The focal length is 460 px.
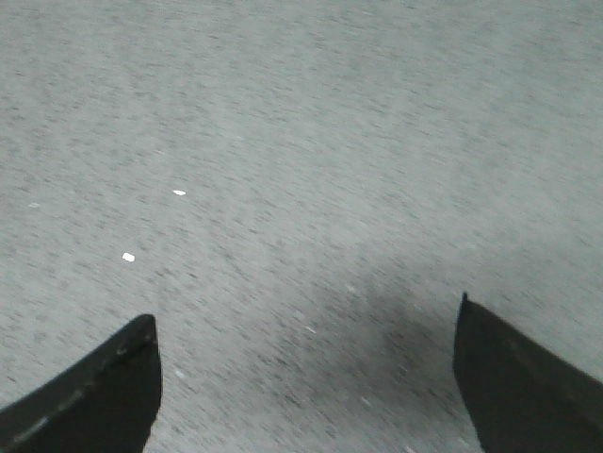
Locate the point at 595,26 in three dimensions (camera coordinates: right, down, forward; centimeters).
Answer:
(25.8, -16.3, 40.4)

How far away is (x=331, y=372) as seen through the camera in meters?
0.284

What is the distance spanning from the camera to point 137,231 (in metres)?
0.324

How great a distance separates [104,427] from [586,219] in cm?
34.0

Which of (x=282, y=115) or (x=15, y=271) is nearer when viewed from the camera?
(x=15, y=271)

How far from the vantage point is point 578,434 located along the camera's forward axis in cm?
6.6

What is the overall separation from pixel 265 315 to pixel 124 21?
290mm

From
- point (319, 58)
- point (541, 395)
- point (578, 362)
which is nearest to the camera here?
point (541, 395)

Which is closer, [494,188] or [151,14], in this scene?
[494,188]

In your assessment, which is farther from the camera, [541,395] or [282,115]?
[282,115]

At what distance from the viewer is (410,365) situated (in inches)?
11.24

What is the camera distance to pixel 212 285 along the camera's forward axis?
307mm

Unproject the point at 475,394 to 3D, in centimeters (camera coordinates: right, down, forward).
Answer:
(3.9, 4.0, 10.4)

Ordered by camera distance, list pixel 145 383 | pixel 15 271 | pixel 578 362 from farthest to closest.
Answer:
pixel 15 271
pixel 578 362
pixel 145 383

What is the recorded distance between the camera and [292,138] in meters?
0.357

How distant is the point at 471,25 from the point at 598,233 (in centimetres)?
20.3

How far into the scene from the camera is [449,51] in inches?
15.49

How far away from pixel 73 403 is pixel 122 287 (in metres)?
0.245

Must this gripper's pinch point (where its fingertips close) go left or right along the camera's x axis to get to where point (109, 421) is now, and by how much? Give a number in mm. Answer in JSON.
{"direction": "left", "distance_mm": 38}

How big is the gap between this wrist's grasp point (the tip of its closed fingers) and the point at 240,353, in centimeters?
18.4

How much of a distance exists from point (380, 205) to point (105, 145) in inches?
8.30

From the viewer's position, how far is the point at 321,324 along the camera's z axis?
296 mm

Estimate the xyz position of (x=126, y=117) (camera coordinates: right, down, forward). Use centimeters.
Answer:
(-13.5, -7.7, 36.5)

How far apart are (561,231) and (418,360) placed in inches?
5.42

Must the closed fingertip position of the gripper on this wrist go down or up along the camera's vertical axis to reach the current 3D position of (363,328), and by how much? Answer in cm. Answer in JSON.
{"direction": "down", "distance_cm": 4.0}

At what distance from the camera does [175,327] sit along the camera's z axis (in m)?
0.296

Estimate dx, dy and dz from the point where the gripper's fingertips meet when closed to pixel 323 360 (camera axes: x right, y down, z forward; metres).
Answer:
(0.012, 0.058, 0.170)
